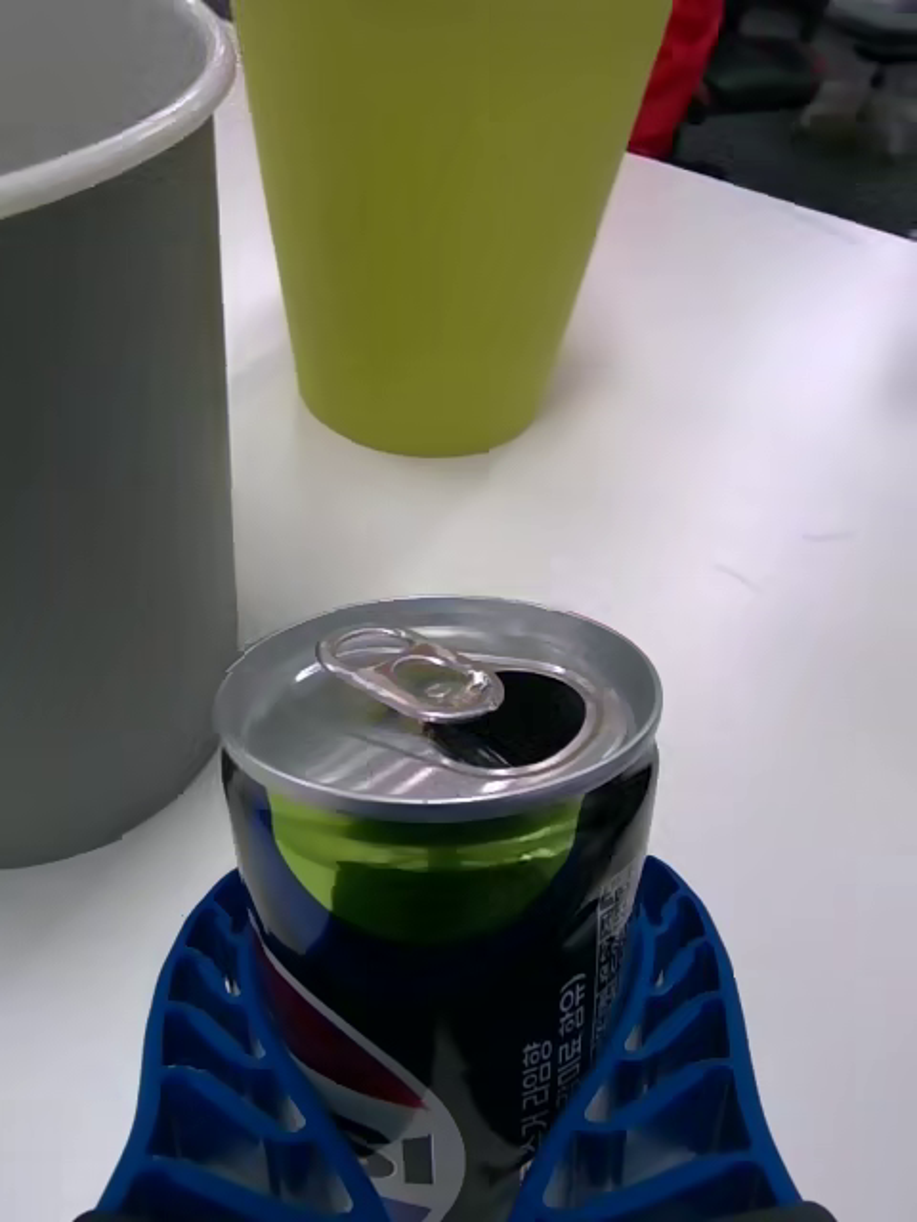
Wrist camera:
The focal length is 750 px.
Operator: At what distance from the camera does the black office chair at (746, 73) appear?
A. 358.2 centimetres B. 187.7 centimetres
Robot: B.
